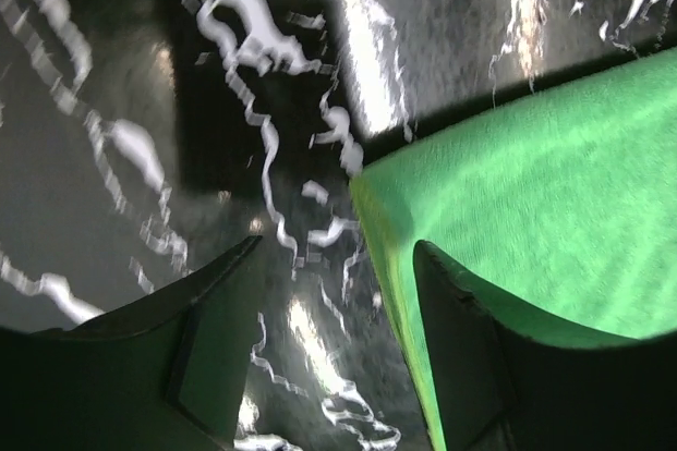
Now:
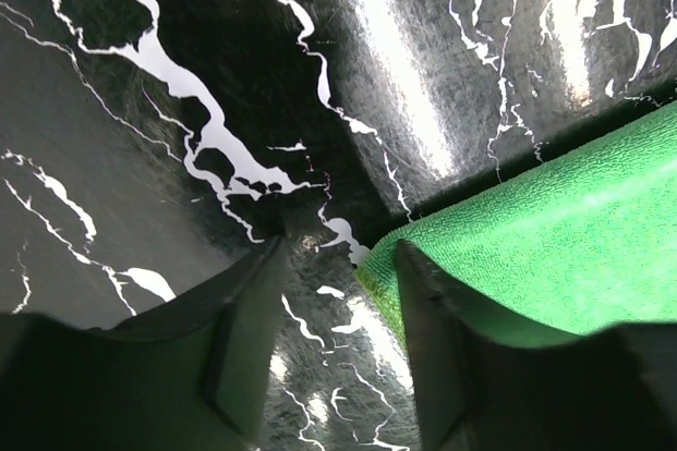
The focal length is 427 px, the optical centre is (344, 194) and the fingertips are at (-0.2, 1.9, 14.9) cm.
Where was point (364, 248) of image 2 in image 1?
[358, 147]
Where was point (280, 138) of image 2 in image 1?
[302, 6]
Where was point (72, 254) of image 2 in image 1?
[57, 94]
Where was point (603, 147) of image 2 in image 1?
[593, 84]
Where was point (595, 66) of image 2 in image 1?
[596, 5]
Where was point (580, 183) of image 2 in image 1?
[571, 114]
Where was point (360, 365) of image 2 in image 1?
[327, 285]
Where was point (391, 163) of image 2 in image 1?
[400, 61]
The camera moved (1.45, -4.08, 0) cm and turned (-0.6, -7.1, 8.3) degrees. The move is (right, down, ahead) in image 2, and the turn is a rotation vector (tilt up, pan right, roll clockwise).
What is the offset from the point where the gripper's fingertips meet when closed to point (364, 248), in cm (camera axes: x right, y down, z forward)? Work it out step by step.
In image 1: (358, 147)
Lens distortion: small
Without the rotation = (358, 147) rotated by (0.6, 7.1, -8.3) degrees = (404, 137)
Shift in y = 137 − 248 = -111 px
Pixels from centre = 137 − 194 = -57 px
Depth = (focal length × move down − pixels from centre × move ahead) / shift = (427 × (-4.08) − (-57) × 0) / (-111) = (-1742.16 − 0) / (-111) = -1742.16 / (-111) = 15.7 cm
Right of the camera = (x − centre x) × depth / focal length = (364 − 344) × 15.7 / 427 = 0.7 cm
Down from the camera = (y − centre y) × depth / focal length = (248 − 194) × 15.7 / 427 = 2.0 cm
From the fingertips = (right, down, depth) − fingertips = (0.7, 2.0, 15.7) − (-0.2, 1.9, 14.9) = (0.9, 0.1, 0.8) cm
Between the fingers? yes
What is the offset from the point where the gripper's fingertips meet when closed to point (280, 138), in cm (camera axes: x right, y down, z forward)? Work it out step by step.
In image 1: (302, 6)
Lens distortion: small
Without the rotation = (302, 6) rotated by (0.6, 7.1, -8.3) degrees = (328, 6)
Shift in y = 6 − 138 = -132 px
Pixels from centre = 6 − 194 = -188 px
Depth = (focal length × move down − pixels from centre × move ahead) / shift = (427 × (-4.08) − (-188) × 0) / (-132) = (-1742.16 − 0) / (-132) = -1742.16 / (-132) = 13.2 cm
Right of the camera = (x − centre x) × depth / focal length = (280 − 344) × 13.2 / 427 = -2.0 cm
Down from the camera = (y − centre y) × depth / focal length = (138 − 194) × 13.2 / 427 = -1.7 cm
From the fingertips = (right, down, depth) − fingertips = (-2.0, -1.7, 13.2) − (-0.2, 1.9, 14.9) = (-1.8, -3.6, -1.7) cm
Between the fingers? no
